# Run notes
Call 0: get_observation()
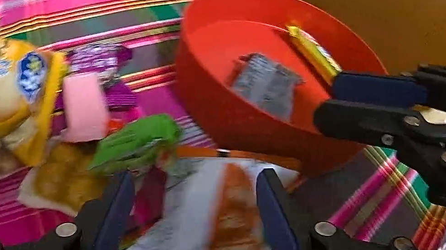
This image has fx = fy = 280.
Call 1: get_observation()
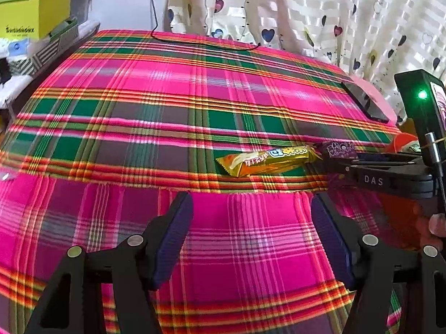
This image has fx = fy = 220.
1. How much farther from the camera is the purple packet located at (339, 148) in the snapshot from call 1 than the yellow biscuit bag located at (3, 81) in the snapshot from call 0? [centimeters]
14.1cm.
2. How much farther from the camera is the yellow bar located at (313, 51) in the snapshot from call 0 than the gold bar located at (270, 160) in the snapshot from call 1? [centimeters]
4.8cm.
